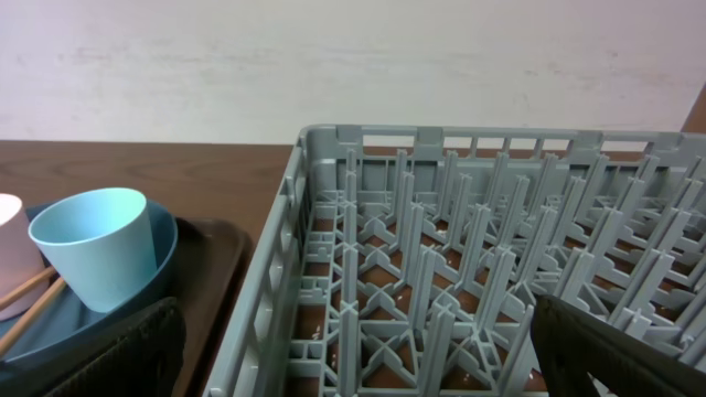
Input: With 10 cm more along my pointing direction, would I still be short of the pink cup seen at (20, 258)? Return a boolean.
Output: true
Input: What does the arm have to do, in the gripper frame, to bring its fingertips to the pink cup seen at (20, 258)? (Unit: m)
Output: left 0.256 m, down 0.087 m, forward 0.157 m
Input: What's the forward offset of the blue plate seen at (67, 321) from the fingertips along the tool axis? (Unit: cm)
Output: around 14.5 cm
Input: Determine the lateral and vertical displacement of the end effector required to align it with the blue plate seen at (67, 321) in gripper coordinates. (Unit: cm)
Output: left 22.9 cm, down 14.0 cm
